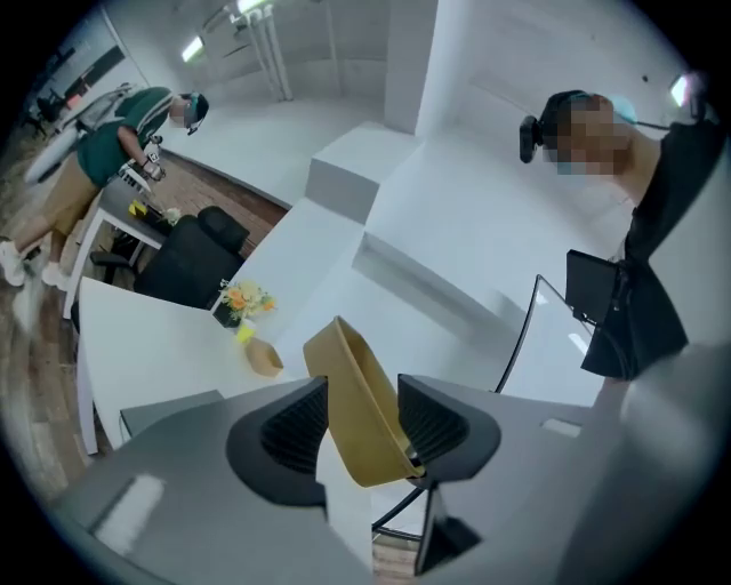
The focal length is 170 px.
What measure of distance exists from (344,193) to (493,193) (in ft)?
3.352

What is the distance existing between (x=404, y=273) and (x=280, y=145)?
4.776ft

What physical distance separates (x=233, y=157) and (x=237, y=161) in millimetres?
138

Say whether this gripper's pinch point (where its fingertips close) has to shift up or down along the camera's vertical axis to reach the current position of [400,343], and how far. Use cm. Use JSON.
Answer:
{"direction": "down", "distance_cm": 20.3}

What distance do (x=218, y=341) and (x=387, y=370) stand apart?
0.739 m

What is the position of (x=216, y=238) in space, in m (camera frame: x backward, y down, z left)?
(-0.795, -0.320, 0.878)

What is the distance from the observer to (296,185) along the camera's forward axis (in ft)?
3.120

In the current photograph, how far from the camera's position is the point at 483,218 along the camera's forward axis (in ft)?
2.888

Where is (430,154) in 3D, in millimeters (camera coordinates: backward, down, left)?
(-995, -983, -445)

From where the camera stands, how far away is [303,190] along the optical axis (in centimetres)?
93.9

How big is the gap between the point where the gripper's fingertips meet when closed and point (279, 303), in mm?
714

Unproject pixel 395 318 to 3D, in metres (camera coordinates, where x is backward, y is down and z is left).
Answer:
(-0.882, 0.130, -0.148)

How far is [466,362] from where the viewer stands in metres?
0.827

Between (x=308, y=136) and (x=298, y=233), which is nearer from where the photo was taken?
(x=298, y=233)

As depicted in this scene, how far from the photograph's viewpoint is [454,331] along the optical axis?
86.6cm

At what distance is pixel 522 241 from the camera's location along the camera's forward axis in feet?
2.820

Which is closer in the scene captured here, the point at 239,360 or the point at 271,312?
the point at 239,360

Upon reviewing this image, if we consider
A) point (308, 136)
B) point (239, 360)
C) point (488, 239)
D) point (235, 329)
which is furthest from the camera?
point (308, 136)

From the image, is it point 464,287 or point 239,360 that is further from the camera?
point 464,287

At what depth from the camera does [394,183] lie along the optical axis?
773mm

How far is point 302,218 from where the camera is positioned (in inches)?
32.15

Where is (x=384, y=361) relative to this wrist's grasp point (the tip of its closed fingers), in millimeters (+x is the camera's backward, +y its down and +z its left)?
(-722, 291, -78)

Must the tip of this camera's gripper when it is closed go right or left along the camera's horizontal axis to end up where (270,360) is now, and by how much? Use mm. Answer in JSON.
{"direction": "left", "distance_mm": 360}

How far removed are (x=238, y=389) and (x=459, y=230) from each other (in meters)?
1.154

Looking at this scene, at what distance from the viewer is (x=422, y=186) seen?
91.5 cm

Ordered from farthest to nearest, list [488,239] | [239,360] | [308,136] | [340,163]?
[308,136] → [488,239] → [340,163] → [239,360]

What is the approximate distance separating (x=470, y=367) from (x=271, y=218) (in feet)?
5.064
